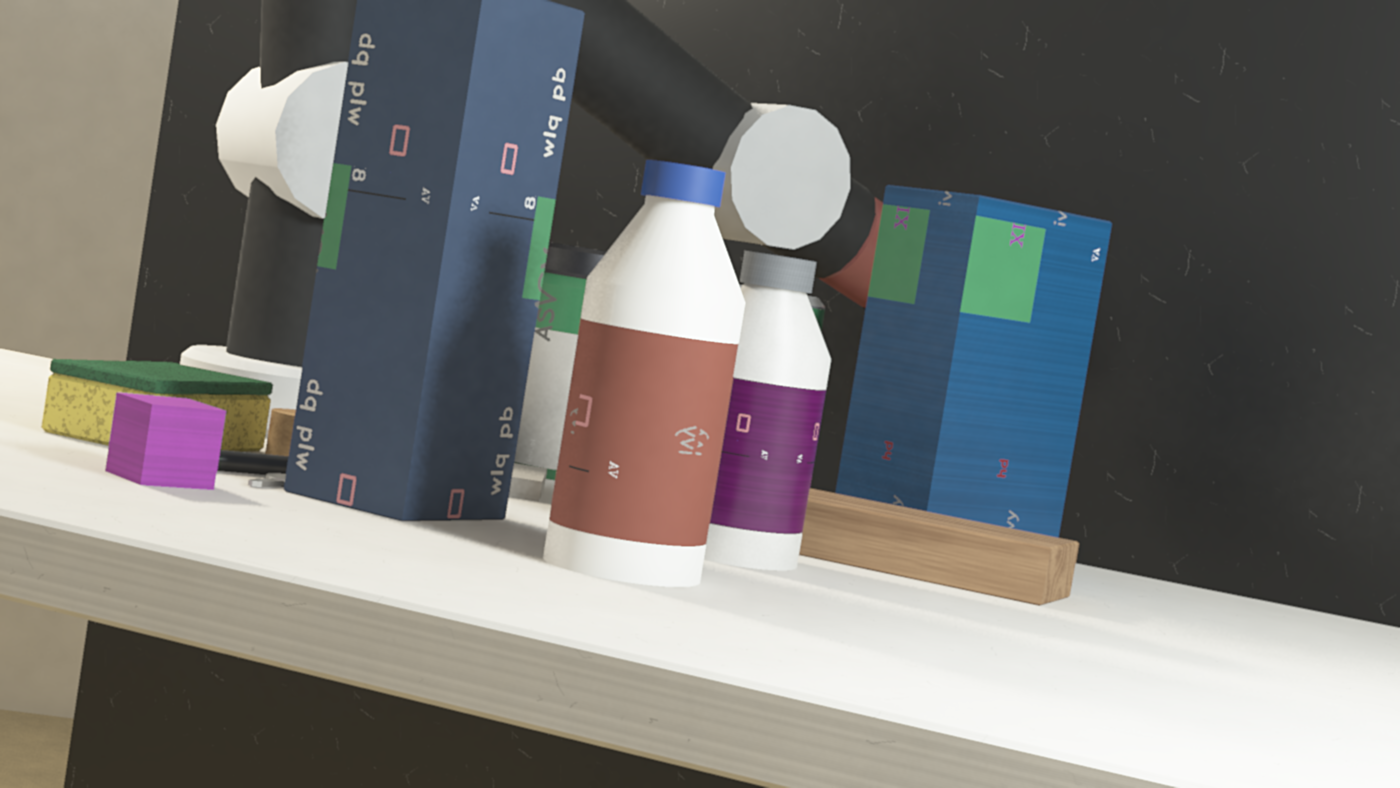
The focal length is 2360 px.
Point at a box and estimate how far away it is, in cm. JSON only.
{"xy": [433, 256], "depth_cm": 92.2}
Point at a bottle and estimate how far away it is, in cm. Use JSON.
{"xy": [770, 419], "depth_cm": 95.2}
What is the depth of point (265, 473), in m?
1.00
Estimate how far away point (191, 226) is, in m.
1.76
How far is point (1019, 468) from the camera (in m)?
1.09
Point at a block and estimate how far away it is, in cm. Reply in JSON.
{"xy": [938, 549], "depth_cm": 99.9}
